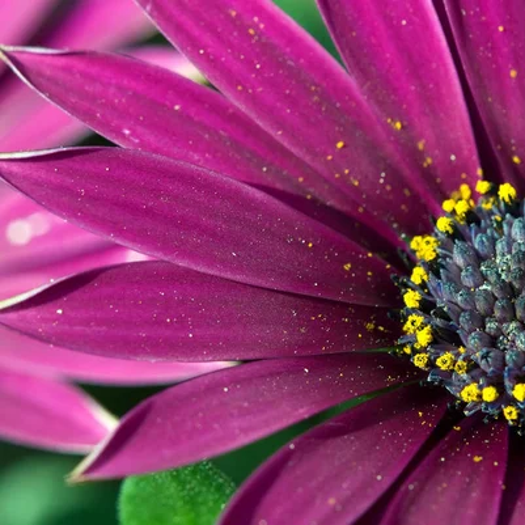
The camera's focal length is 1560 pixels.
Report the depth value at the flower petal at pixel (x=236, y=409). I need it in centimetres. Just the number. 8
